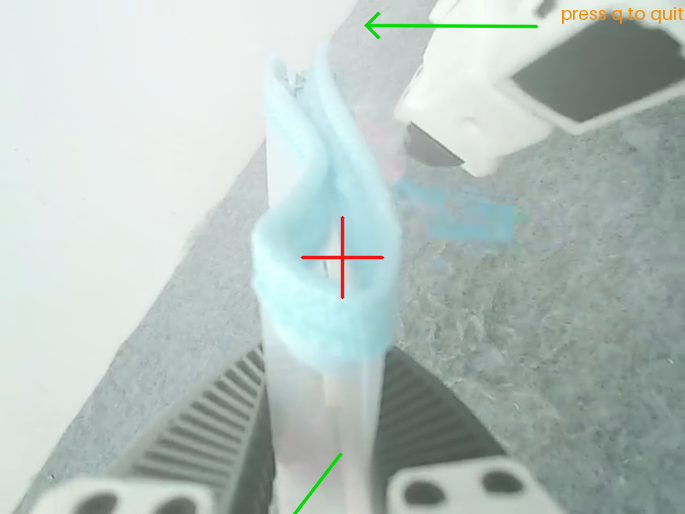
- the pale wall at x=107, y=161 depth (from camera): 49.0cm
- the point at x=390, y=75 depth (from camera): 44.8cm
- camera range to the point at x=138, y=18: 45.0cm
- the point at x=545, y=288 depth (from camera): 31.9cm
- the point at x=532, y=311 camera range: 31.8cm
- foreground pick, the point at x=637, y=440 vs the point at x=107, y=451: The point at x=637, y=440
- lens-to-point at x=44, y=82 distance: 42.2cm
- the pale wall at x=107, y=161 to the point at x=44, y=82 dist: 9.0cm
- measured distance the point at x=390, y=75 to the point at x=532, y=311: 25.5cm
